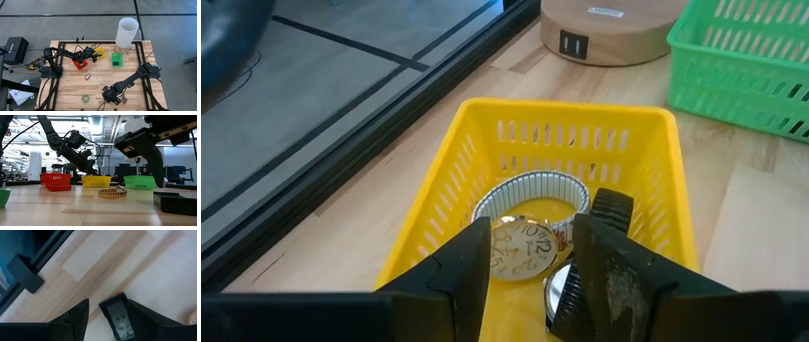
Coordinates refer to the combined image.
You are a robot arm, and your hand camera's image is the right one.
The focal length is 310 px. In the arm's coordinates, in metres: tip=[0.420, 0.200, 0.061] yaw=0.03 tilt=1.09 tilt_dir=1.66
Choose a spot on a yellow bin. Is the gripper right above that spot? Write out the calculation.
Yellow bin: at (447, 181)
Where the gripper would land: (542, 288)
Gap right in the image ≈ -0.044 m
Gap up in the image ≈ 0.043 m
Image right, in the arm's axes = (cos(yaw), sin(yaw)) = (cos(0.03), sin(0.03)) = (1.000, 0.030)
Image up, in the arm's axes = (-sin(yaw), cos(yaw)) = (-0.030, 1.000)
Move = gap right × image right + gap up × image up = -0.044 × (1.000, 0.030) + 0.043 × (-0.030, 1.000) = (-0.045, 0.042) m
Target = tip + move = (0.420, 0.200) + (-0.045, 0.042) = (0.375, 0.242) m
Length of the move = √((-0.045)² + 0.042²) = 0.062 m
Lined up (within 0.02 m)? 0.062 ≥ 0.02, so no
